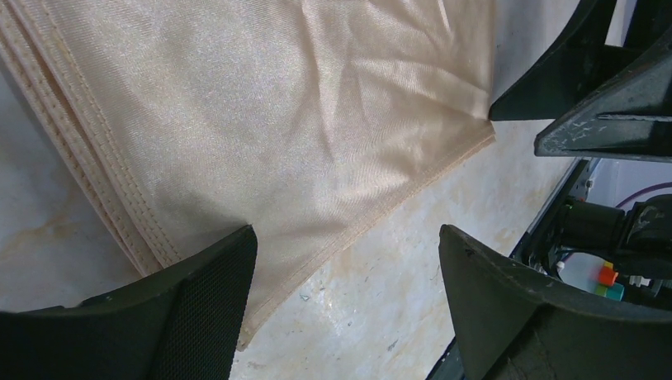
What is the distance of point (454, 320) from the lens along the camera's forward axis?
12.6 centimetres

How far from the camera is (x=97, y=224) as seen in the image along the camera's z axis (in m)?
0.116

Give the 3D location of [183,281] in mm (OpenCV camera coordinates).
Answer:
(-37, 22, 88)

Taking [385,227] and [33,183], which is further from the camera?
[385,227]

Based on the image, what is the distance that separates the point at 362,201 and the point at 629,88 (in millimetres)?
155

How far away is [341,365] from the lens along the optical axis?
0.221 meters

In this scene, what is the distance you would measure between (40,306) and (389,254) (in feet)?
0.562

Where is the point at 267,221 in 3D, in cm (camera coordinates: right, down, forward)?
(-3.0, 1.4, 16.0)

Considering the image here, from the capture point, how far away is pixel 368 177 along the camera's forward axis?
0.195 meters

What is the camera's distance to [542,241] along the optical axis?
1.356 ft

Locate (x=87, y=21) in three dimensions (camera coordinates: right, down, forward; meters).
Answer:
(-0.071, -0.048, 0.103)

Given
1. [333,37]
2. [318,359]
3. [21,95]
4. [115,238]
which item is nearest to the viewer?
[21,95]

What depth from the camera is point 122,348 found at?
6.3cm

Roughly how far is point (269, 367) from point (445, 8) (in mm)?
220

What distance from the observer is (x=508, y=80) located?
0.285m

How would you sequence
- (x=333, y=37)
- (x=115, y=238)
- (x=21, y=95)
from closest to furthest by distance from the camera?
1. (x=21, y=95)
2. (x=115, y=238)
3. (x=333, y=37)

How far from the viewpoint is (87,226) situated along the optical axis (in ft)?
0.376

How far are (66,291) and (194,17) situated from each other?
0.323 ft

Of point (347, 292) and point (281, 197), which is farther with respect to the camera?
point (347, 292)

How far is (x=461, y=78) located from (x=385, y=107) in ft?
0.235

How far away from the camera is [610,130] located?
0.196 meters

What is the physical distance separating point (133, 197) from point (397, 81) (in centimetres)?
14.0

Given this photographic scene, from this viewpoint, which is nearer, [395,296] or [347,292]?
[347,292]
